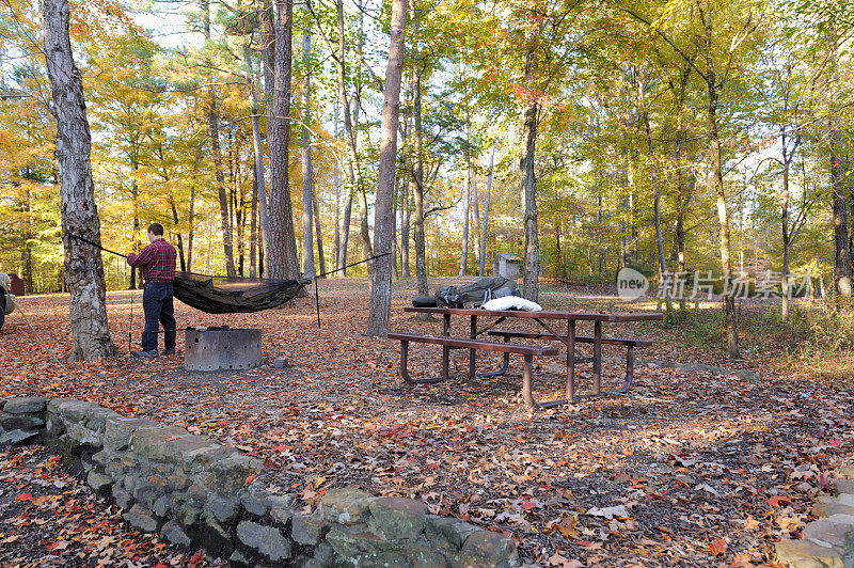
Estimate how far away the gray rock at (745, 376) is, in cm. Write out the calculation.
Endpoints: (734, 372), (760, 378)
Real span ~ 29.5 cm
Apparent span = sqrt((760 - 734)**2 + (378 - 372)**2) = 27 px
Focal length ~ 500 px
Distance from the camera = focal length * real span / apparent span = 500 * 29.5 / 27 = 546.3 cm
